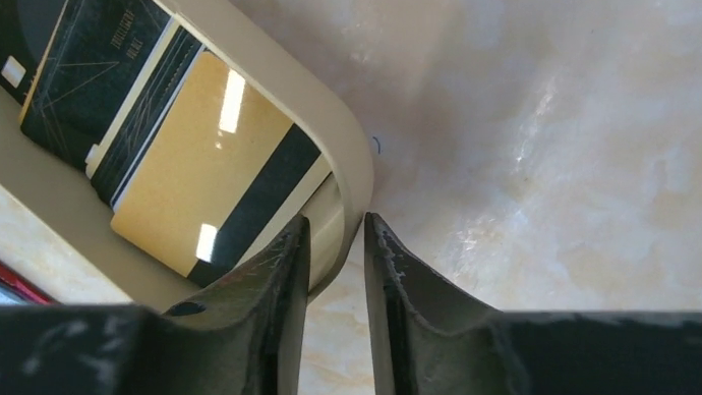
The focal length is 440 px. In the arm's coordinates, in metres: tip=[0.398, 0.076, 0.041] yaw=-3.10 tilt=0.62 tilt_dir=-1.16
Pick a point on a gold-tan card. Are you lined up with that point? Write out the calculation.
Gold-tan card: pixel (192, 159)
Where the gripper would land if it went straight down: (337, 221)
Gap right in the picture ≈ -0.061 m
Gap up in the picture ≈ 0.014 m
Picture right, in the arm's axes = (cos(yaw), sin(yaw)) = (cos(-3.10), sin(-3.10)) = (-0.999, -0.042)
Picture up, in the arm's axes = (-sin(yaw), cos(yaw)) = (0.042, -0.999)
Move = gap right × picture right + gap up × picture up = -0.061 × (-0.999, -0.042) + 0.014 × (0.042, -0.999) = (0.062, -0.011) m
Target = tip + move = (0.398, 0.076) + (0.062, -0.011) = (0.460, 0.065) m
Length of the move = √(0.062² + (-0.011)²) = 0.063 m
Lined up (within 0.02 m)? 0.063 ≥ 0.02, so no
